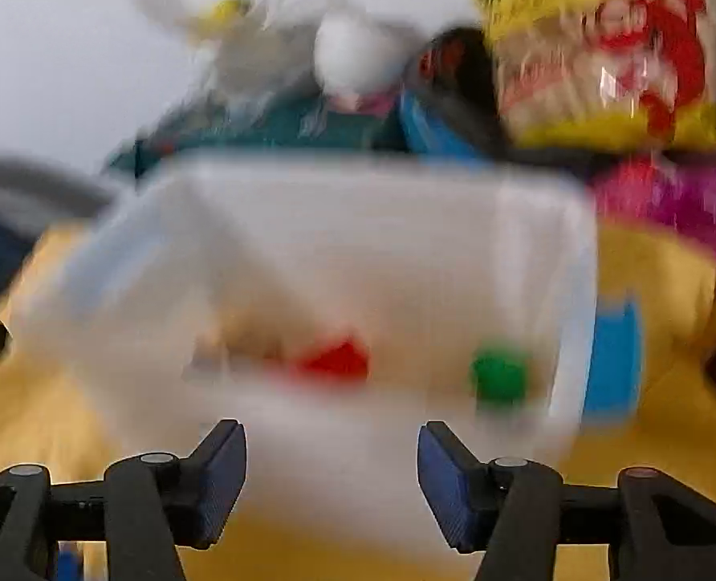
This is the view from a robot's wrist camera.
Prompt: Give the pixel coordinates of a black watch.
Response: no black watch in this image

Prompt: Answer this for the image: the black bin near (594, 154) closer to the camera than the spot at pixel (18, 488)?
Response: no black bin in this image

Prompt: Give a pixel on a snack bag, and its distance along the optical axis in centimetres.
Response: (598, 21), 42.9cm

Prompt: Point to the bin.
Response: (341, 462)

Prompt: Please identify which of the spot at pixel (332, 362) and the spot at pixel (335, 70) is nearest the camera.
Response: the spot at pixel (332, 362)

